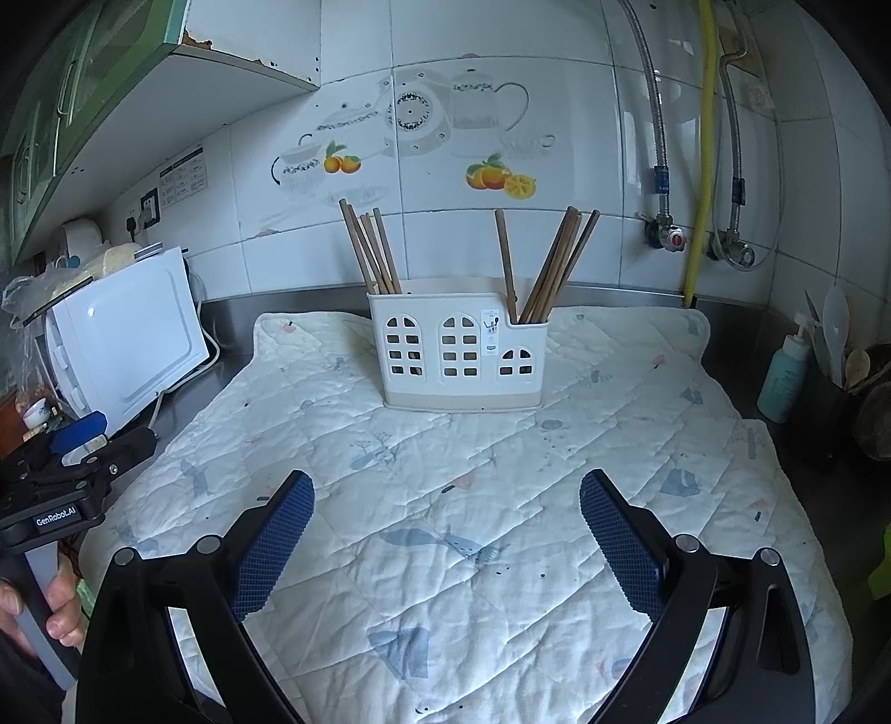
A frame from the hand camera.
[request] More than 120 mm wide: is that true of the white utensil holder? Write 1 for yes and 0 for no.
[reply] 1
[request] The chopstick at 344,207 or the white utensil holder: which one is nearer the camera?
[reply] the chopstick
